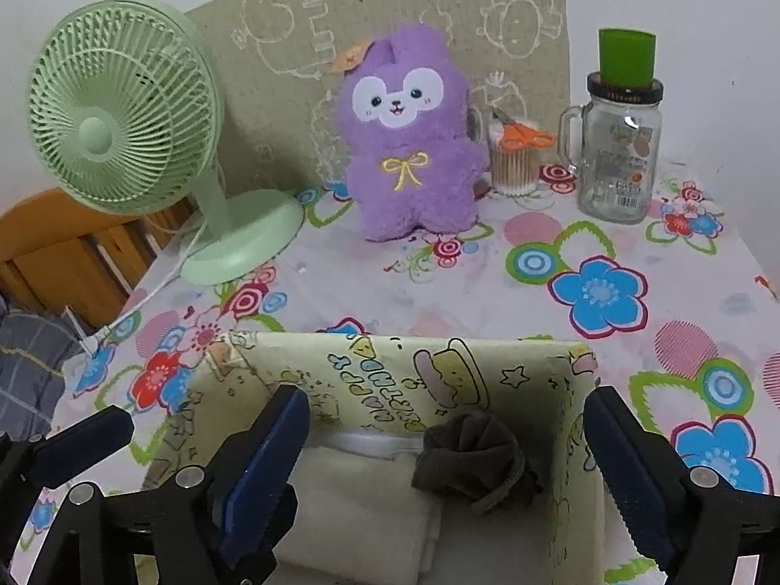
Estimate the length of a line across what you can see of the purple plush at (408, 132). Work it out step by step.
Real size ≈ 12.0 cm
Endpoints: (347, 142), (466, 123)
Size in the image = sqrt((466 - 347)^2 + (142 - 123)^2) = 121 px
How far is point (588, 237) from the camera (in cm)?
38.6
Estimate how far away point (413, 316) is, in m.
0.341
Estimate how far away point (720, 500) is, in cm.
6.1
